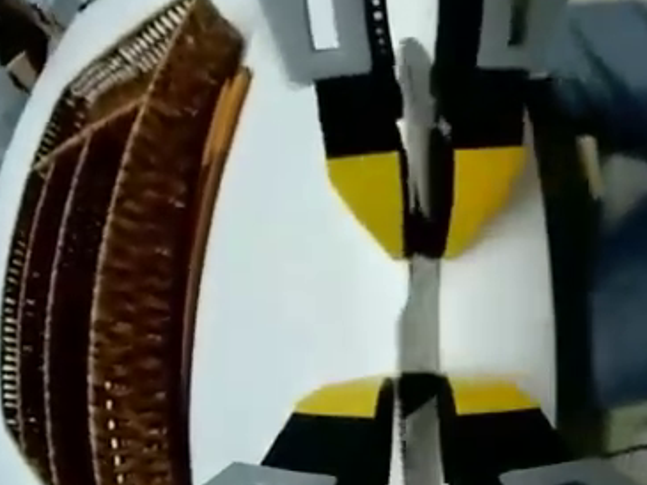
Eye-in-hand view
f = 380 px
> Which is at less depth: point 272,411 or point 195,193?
Point 272,411
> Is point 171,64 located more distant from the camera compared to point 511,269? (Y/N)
Y
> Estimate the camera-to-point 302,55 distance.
2.7 in
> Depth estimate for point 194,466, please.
5.8 in
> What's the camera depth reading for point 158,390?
6.3 in
